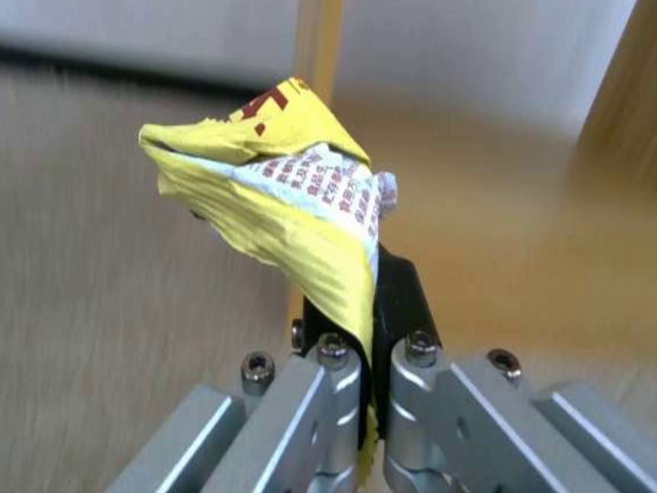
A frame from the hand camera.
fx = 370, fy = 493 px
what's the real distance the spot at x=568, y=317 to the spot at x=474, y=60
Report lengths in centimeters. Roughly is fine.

51

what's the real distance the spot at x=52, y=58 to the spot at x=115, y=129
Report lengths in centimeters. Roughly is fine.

19

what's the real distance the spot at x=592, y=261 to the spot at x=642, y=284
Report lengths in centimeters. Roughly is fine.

5

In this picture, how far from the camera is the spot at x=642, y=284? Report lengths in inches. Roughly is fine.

16

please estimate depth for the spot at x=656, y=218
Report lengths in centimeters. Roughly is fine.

52

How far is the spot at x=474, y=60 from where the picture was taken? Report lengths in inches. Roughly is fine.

30

